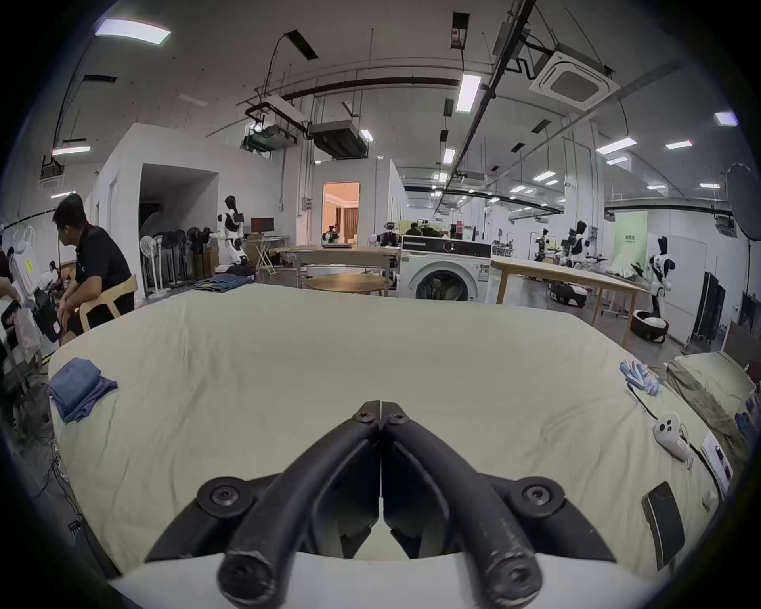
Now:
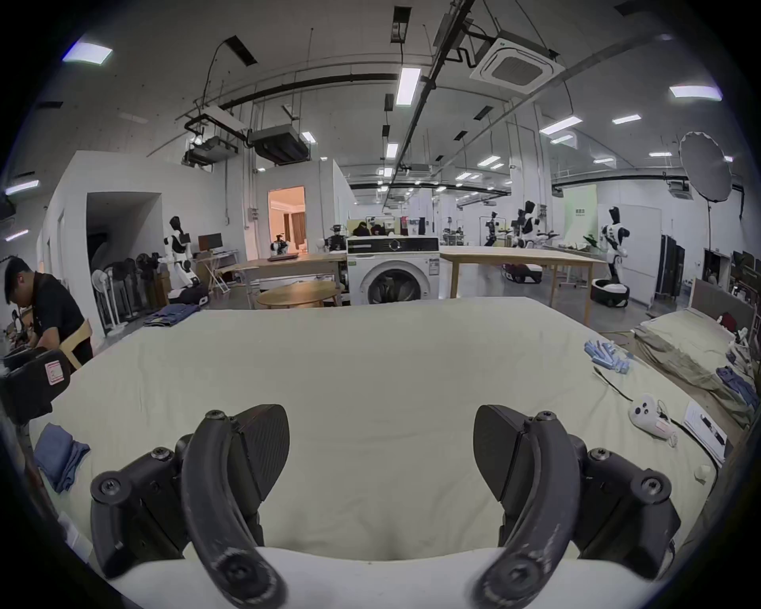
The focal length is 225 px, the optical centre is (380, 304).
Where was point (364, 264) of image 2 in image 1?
[416, 261]
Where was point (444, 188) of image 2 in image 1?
[497, 199]
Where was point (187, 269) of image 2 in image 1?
[237, 247]
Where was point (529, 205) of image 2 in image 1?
[581, 225]
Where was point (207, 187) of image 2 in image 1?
[263, 172]
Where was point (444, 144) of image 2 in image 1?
[500, 154]
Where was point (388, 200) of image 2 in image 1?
[440, 205]
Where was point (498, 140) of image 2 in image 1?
[555, 156]
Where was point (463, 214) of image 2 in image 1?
[515, 228]
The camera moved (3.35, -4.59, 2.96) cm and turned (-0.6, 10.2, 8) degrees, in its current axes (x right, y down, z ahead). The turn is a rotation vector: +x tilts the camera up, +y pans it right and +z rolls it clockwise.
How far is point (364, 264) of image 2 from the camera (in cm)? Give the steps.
Match in image 1: (416, 261)
Lens distortion: small
Corrected for the turn = (416, 261) rotated by (0.6, -10.2, -8) degrees = (369, 257)
Parallax in y = 257 - 264 = -7 px, too small to triangulate
Depth: about 135.5 cm
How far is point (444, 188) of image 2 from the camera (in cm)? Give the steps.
Match in image 1: (497, 199)
Lens distortion: too large to triangulate
Depth: about 704.5 cm
